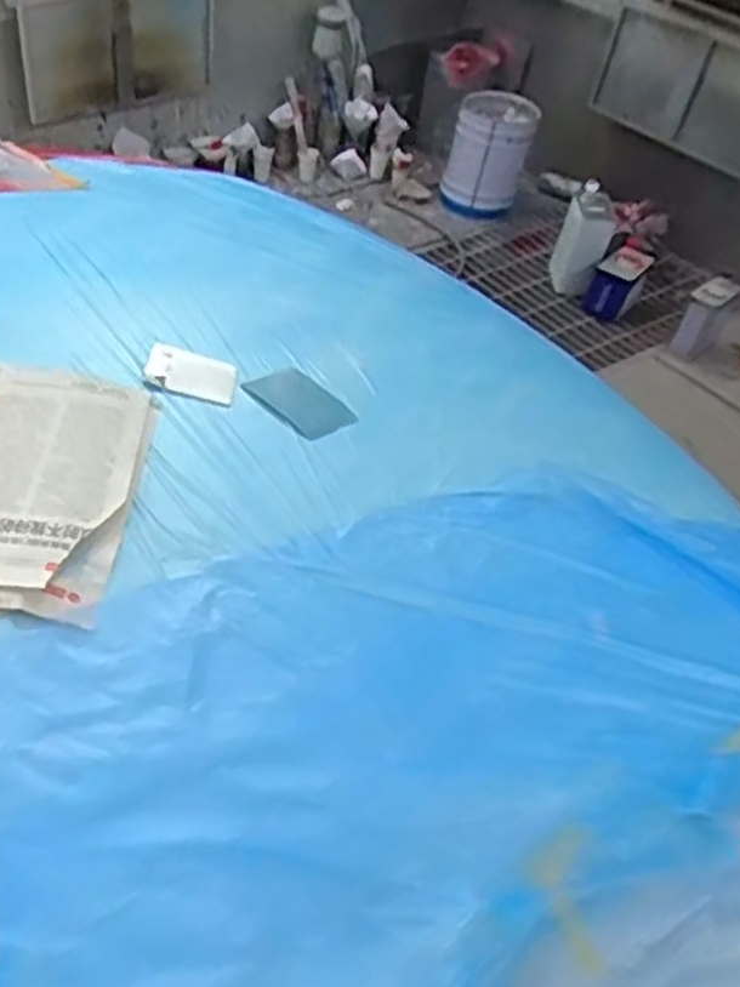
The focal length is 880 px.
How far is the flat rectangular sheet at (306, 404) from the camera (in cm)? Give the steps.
Opposite edges: (240, 387), (356, 421)
Actual span: about 11.8 cm
Span in pixels = sqrt((356 - 240)^2 + (421 - 387)^2) = 121 px
Depth = focal length * actual span / span in pixels = 880 * 11.8 / 121 = 85.8 cm
